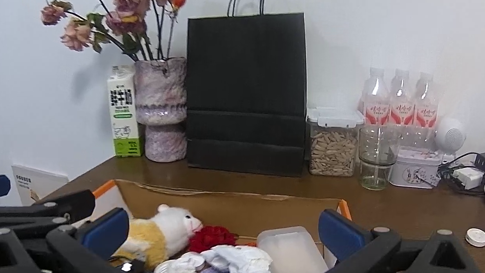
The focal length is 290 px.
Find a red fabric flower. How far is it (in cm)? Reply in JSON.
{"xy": [207, 238], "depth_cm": 34.4}
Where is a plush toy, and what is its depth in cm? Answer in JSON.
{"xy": [157, 238], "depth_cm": 31.6}
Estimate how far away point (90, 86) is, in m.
0.84
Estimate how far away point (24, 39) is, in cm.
88.0
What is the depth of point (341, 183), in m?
0.55
